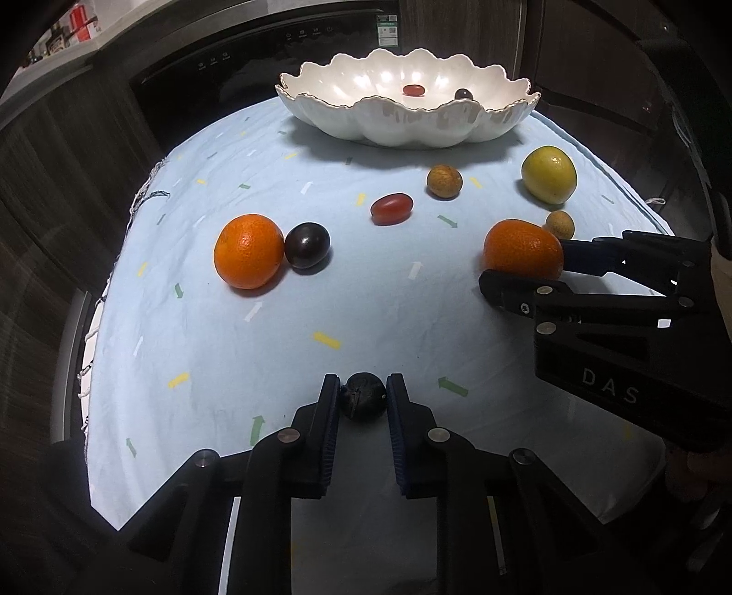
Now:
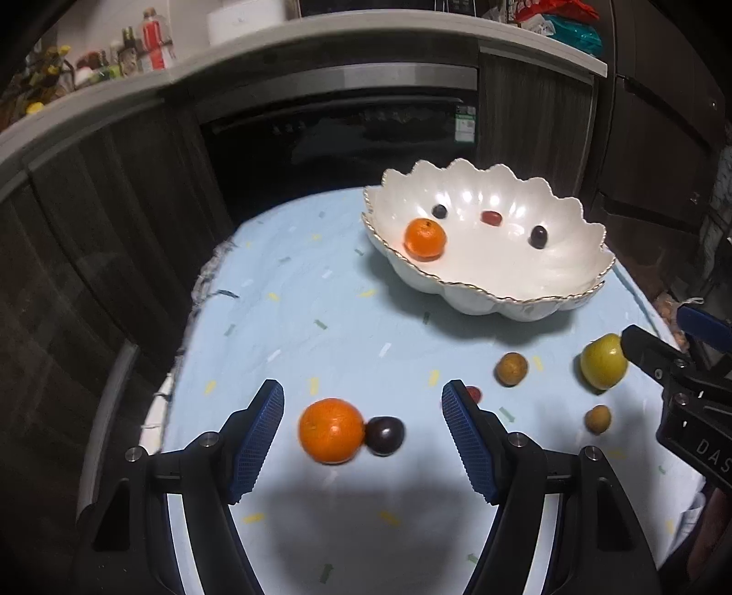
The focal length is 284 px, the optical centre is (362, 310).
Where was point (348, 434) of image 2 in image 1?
[262, 245]
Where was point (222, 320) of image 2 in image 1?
[154, 215]
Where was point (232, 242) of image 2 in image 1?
[164, 160]
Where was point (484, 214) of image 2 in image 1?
[406, 88]
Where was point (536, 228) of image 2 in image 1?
[459, 90]
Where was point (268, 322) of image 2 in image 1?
[196, 200]
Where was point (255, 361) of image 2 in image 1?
[183, 231]
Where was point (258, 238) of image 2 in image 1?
[189, 150]
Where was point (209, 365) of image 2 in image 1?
[142, 251]
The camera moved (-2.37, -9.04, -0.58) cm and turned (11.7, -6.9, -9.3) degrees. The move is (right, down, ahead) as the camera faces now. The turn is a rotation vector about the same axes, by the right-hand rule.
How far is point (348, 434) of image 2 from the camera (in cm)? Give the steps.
Same point in image 1: (262, 245)
Lens distortion: too large to triangulate
Depth by eye ≈ 16.2 cm
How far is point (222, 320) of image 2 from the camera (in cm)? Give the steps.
Same point in image 1: (154, 215)
Lens distortion: too large to triangulate
Depth by eye ≈ 27.0 cm
